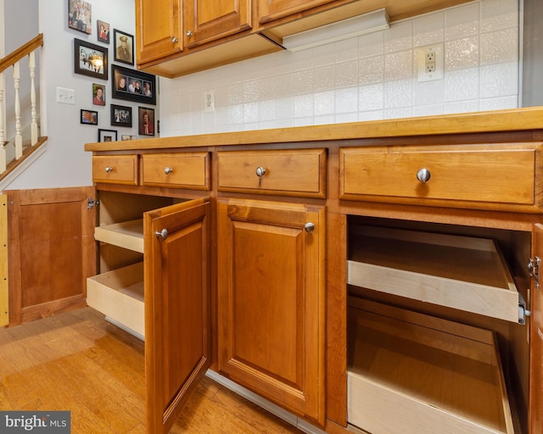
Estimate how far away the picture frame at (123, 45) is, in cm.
288.9
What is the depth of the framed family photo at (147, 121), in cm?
322.3
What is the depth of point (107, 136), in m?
2.83
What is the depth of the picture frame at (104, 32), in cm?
269.3
